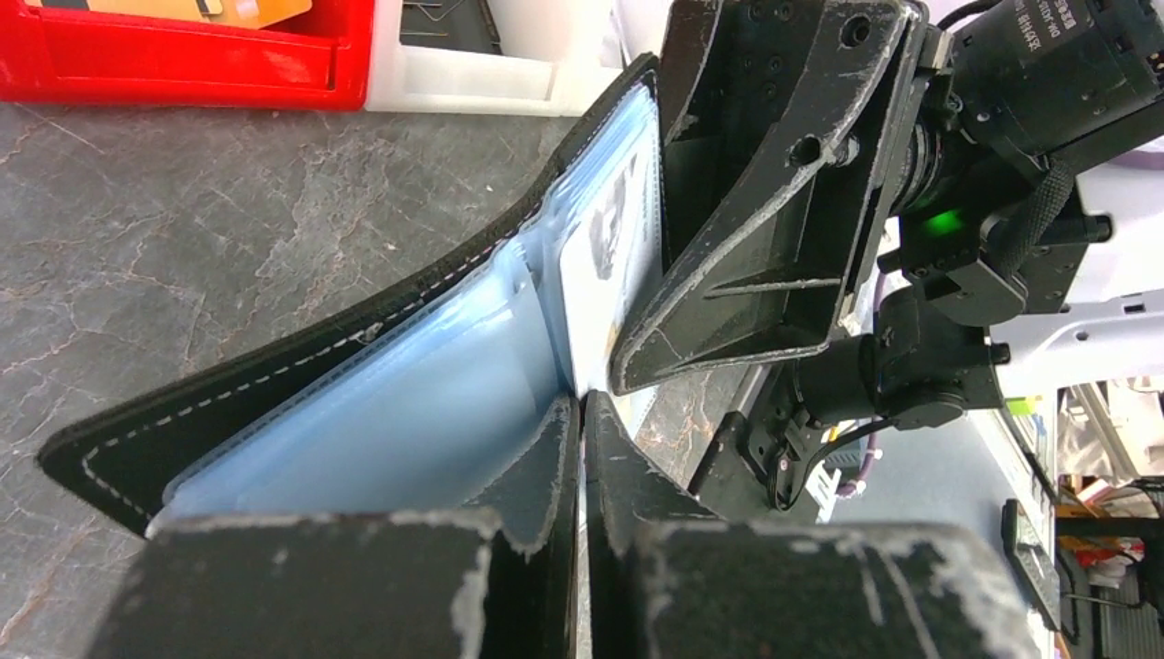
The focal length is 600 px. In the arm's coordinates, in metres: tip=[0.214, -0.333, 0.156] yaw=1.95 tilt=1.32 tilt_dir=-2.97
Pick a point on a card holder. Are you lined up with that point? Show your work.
Card holder: at (118, 453)
Spot straight below the gripper: (380, 469)
Gap right in the image: about -0.090 m
Gap up in the image: about -0.021 m (as if seen from straight overhead; perspective puts the point's pixel above the landing spot)
Image right, in the arm's axes = (cos(yaw), sin(yaw)) = (cos(1.95), sin(1.95)) = (-0.370, 0.929)
Image up, in the arm's axes = (-sin(yaw), cos(yaw)) = (-0.929, -0.370)
Move = gap right * image right + gap up * image up = -0.090 * (-0.370, 0.929) + (-0.021) * (-0.929, -0.370) = (0.053, -0.076) m
New position = tip + move = (0.214, -0.333) + (0.053, -0.076) = (0.267, -0.409) m
Length of the move = sqrt(0.053^2 + (-0.076)^2) = 0.093 m
Lined up (within 0.02 m)? 0.093 >= 0.02, so no
